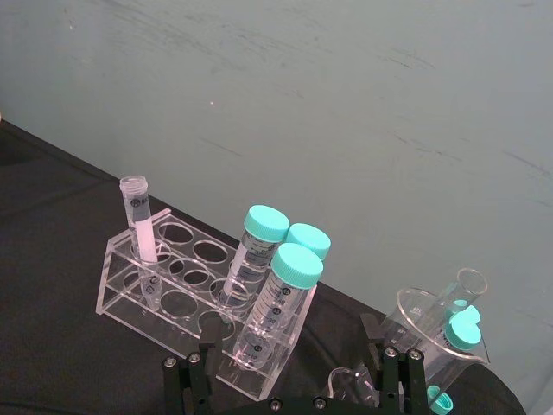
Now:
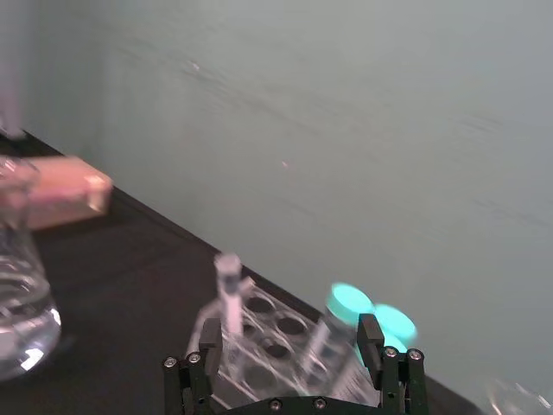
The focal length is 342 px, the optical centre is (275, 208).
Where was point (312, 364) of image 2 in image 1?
[232, 286]
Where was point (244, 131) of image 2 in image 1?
[166, 67]
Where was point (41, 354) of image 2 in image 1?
out of view
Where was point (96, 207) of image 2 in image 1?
out of view
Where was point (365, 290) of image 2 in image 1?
hidden
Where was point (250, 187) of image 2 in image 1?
[175, 129]
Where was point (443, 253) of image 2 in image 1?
[367, 191]
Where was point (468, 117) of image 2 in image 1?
[391, 55]
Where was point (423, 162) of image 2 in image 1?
[349, 101]
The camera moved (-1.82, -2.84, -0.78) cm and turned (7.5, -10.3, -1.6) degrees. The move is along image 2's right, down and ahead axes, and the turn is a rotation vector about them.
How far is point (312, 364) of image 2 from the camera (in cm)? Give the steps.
Same point in image 1: (232, 286)
Lens distortion: small
With the camera's turn undone = (232, 286) rotated by (-7.5, 10.3, 1.6) degrees = (290, 334)
Shift in y = 334 - 364 = -30 px
Pixels from centre = 334 - 208 = 126 px
Depth = (focal length × move down - pixels from centre × move ahead) / shift = (342 × (-2.84) - 126 × (-0.78)) / (-30) = (-971.28 - (-98.28)) / (-30) = -873 / (-30) = 29.1 cm
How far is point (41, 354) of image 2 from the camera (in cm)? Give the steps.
Same point in image 1: out of view, so can't triangulate
Estimated depth ≈ 26.5 cm
